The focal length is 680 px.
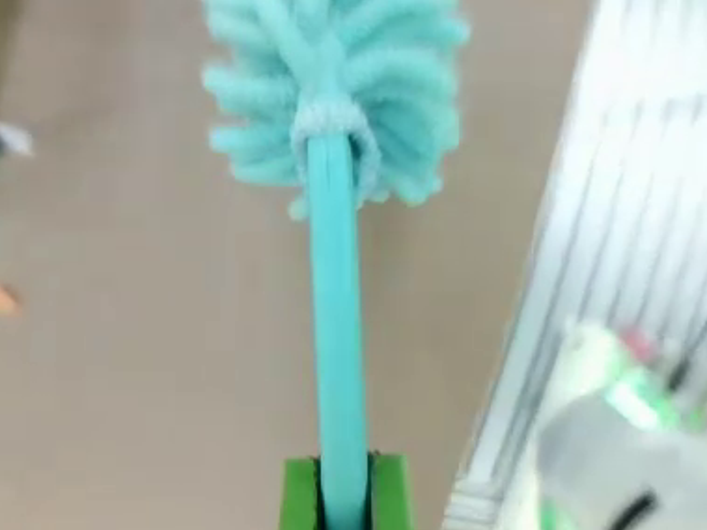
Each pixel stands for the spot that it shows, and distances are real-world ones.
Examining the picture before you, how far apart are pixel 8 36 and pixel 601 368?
58.1 cm

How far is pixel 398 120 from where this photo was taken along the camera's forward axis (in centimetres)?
15.5

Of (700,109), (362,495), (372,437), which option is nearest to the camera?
(362,495)

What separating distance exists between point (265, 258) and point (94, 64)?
18.5cm

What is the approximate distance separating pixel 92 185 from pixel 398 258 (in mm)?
222

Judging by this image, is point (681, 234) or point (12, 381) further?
point (681, 234)

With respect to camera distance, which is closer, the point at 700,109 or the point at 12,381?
the point at 12,381

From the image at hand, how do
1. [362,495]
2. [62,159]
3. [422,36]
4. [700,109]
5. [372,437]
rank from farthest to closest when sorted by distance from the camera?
[700,109] > [372,437] > [62,159] > [422,36] > [362,495]

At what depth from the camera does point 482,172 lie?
455mm

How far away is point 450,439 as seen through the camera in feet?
1.608

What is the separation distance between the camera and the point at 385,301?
18.55 inches

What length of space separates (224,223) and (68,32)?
0.181 meters

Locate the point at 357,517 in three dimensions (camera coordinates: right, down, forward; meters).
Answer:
(0.001, 0.050, 0.129)

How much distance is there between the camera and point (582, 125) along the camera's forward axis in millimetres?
583

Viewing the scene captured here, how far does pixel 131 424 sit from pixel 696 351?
20.70 inches

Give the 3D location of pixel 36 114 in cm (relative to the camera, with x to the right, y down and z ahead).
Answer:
(-22.7, -11.2, 44.6)

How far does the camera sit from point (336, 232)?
138mm

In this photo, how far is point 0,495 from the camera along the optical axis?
0.499m

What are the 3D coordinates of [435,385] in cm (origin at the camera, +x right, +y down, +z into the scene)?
(6.0, 8.6, 48.2)

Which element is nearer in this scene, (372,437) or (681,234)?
(372,437)

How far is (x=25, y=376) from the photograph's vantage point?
0.479m

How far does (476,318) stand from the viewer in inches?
18.64

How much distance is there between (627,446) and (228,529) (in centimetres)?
33.3
